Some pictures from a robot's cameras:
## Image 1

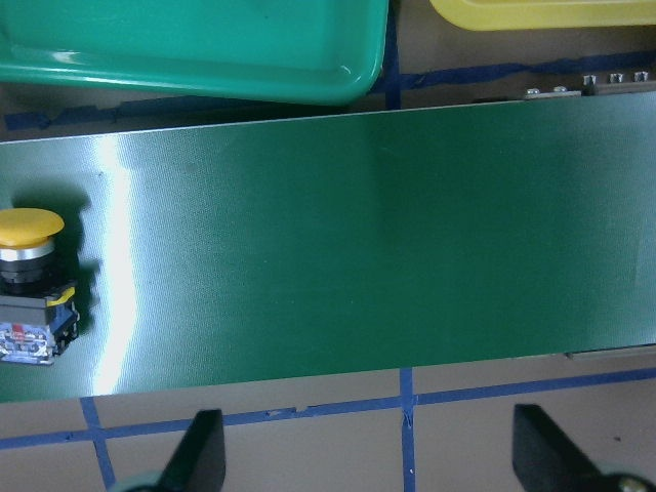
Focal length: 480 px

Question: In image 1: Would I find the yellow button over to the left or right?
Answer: left

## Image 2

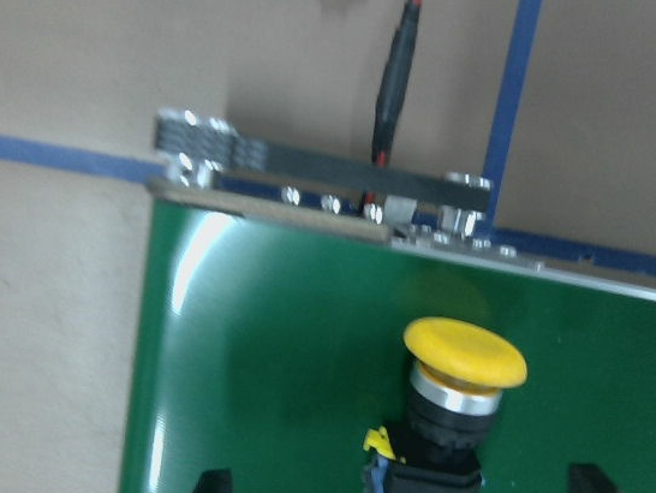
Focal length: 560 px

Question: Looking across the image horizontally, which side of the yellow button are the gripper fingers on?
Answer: left

